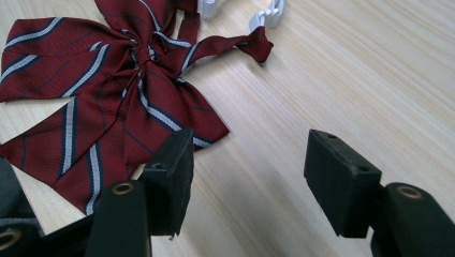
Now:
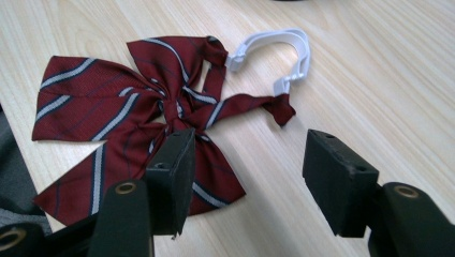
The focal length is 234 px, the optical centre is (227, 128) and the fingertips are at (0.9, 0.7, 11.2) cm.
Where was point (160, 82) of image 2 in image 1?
[130, 31]
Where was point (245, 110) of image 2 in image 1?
[220, 51]
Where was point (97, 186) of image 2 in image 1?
[68, 138]
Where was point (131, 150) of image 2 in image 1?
[103, 100]
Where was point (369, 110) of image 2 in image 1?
[351, 44]
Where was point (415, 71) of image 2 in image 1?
[394, 4]
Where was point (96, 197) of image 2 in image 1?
[68, 149]
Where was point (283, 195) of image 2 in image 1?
[270, 132]
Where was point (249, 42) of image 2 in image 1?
out of view
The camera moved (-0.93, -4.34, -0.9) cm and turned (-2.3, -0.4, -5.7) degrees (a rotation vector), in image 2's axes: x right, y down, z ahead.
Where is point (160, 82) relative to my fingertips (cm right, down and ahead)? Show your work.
In image 1: (130, 31)
Lens distortion: small
With the camera's turn undone = (130, 31) rotated by (2.3, 0.4, 5.7) degrees = (141, 11)
Disparity in y = 11 - 82 = -71 px
Pixels from centre = 11 - 128 = -117 px
Depth = (focal length * move down - pixels from centre * move ahead) / disparity = (234 * (-4.34) - (-117) * (-0.9)) / (-71) = (-1015.56 - 105.3) / (-71) = -1120.86 / (-71) = 15.8 cm
Right of the camera = (x - centre x) * depth / focal length = (160 - 227) * 15.8 / 234 = -4.5 cm
Down from the camera = (y - centre y) * depth / focal length = (82 - 128) * 15.8 / 234 = -3.1 cm
Offset = (right, down, depth) - fingertips = (-4.5, -3.1, 15.8) - (0.9, 0.7, 11.2) = (-5.4, -3.8, 4.6) cm
Would closing now pinch that exact spot? no
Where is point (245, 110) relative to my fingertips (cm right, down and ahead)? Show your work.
In image 1: (220, 51)
Lens distortion: small
With the camera's turn undone = (220, 51) rotated by (2.3, 0.4, 5.7) degrees = (230, 40)
Disparity in y = 40 - 110 = -70 px
Pixels from centre = 40 - 128 = -88 px
Depth = (focal length * move down - pixels from centre * move ahead) / disparity = (234 * (-4.34) - (-88) * (-0.9)) / (-70) = (-1015.56 - 79.2) / (-70) = -1094.76 / (-70) = 15.6 cm
Right of the camera = (x - centre x) * depth / focal length = (245 - 227) * 15.6 / 234 = 1.2 cm
Down from the camera = (y - centre y) * depth / focal length = (110 - 128) * 15.6 / 234 = -1.2 cm
Offset = (right, down, depth) - fingertips = (1.2, -1.2, 15.6) - (0.9, 0.7, 11.2) = (0.3, -1.9, 4.4) cm
Would closing now pinch that exact spot? no
